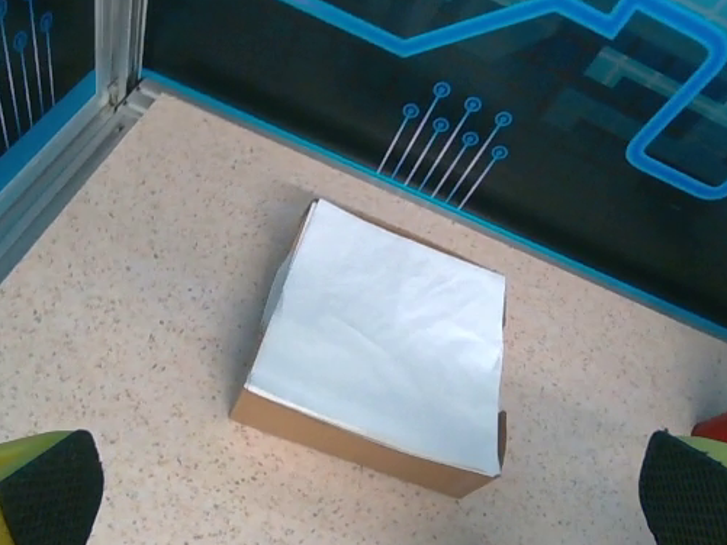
Operator: For this image, determine the depth of the napkin box at (385, 344). Use a full sentence.
Robot: The napkin box at (385, 344) is at a depth of 18.2 inches.
Operator: How far is the spot at pixel (488, 86) to the spot at pixel (286, 509)? Use a full sentence.
Robot: Taking depth into account, the spot at pixel (488, 86) and the spot at pixel (286, 509) are 17.3 inches apart.
Operator: whats closer to the camera the spot at pixel (633, 445) or the spot at pixel (324, 265)
Use a full sentence.
Robot: The nearer to the camera, of the spot at pixel (633, 445) and the spot at pixel (324, 265), is the spot at pixel (324, 265).
Operator: What depth would a depth sensor at the camera report for the spot at pixel (488, 86)? Use a full sentence.
Robot: The spot at pixel (488, 86) has a depth from the camera of 22.7 inches.
Operator: Looking at this photo, what's the depth of the spot at pixel (364, 503)? Use a full sentence.
Robot: In camera coordinates, the spot at pixel (364, 503) has a depth of 17.5 inches.
Operator: How far would I have to move to get from the spot at pixel (364, 503) to the napkin box at (385, 344) in a straight line? Use a full sentence.
Robot: The Euclidean distance from the spot at pixel (364, 503) to the napkin box at (385, 344) measures 4.9 inches.
Operator: At what distance from the camera does the spot at pixel (286, 509) appear? Use a full sentence.
Robot: From the lens, the spot at pixel (286, 509) is about 16.5 inches away.
